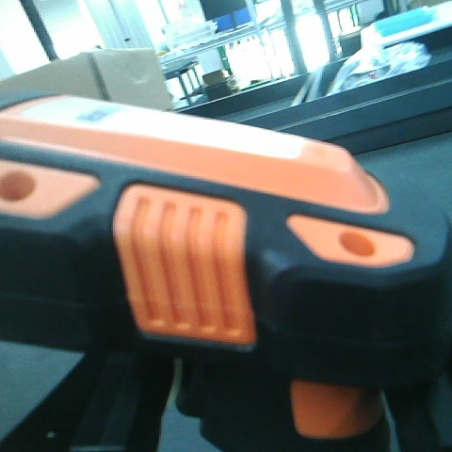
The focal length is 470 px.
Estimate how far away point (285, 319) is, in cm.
7.3
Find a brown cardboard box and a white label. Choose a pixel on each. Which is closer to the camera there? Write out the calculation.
Brown cardboard box: at (126, 75), depth ≈ 91.5 cm
White label: at (109, 117), depth ≈ 9.1 cm
Depths: 9.1 < 91.5
Closer to the camera: white label
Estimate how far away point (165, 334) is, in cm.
7.9
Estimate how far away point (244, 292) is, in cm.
7.4
